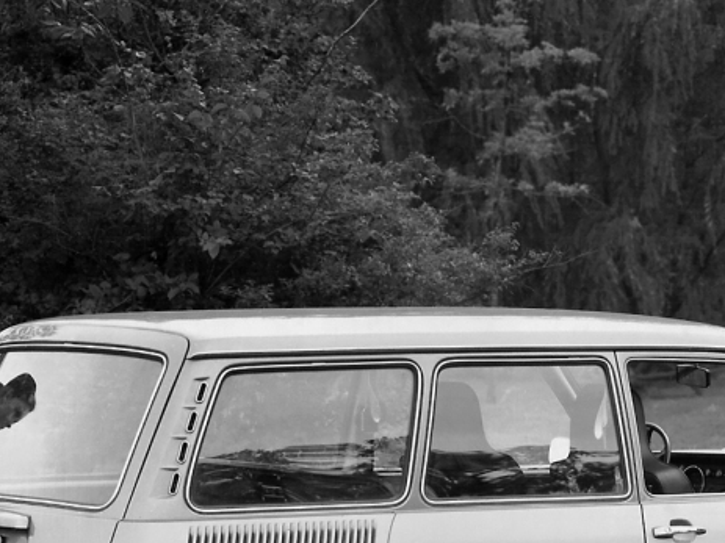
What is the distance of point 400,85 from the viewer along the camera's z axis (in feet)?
110

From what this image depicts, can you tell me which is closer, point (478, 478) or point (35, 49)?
point (478, 478)

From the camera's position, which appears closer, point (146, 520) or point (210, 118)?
point (146, 520)

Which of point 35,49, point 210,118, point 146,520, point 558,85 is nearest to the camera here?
point 146,520

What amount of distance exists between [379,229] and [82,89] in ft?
9.19

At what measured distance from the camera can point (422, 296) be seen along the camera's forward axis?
1479cm

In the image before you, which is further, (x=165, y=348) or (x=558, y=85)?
(x=558, y=85)

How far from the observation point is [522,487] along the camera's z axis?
6635 millimetres

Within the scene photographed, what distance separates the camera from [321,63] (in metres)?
15.6

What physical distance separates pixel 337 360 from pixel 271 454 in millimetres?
375

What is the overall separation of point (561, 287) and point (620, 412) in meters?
26.1

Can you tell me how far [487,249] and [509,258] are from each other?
0.80 meters

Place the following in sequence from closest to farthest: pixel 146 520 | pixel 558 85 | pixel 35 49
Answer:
1. pixel 146 520
2. pixel 35 49
3. pixel 558 85

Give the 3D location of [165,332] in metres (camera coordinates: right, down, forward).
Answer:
(-0.61, 0.19, 6.41)

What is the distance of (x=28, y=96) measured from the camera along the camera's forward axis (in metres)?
15.8

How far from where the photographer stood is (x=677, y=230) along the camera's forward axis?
34.9 meters

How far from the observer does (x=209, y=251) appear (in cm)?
1338

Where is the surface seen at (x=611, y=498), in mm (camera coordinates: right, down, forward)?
(828, 754, 6748)

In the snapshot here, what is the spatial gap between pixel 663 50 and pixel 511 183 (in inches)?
128

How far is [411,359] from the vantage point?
6563mm

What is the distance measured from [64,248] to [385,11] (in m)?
19.9

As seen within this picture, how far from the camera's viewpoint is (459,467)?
6546 millimetres

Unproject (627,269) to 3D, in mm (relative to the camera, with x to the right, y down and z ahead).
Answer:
(4237, -30, 32643)
